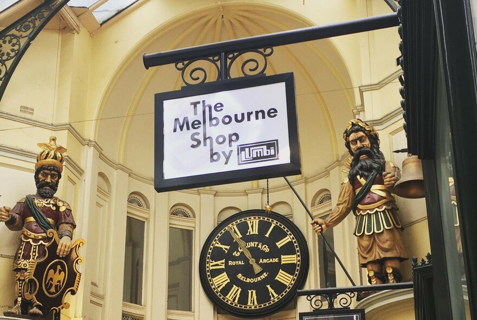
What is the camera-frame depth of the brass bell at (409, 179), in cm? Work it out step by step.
Opposite edges: (409, 154), (409, 198)
Real size across the view ≈ 38.0 cm
Size in the image = 198 - 154 = 44 px
Focal length ≈ 710 px
Depth = focal length · real size / size in the image = 710 · 38.0 / 44 = 613.2 cm
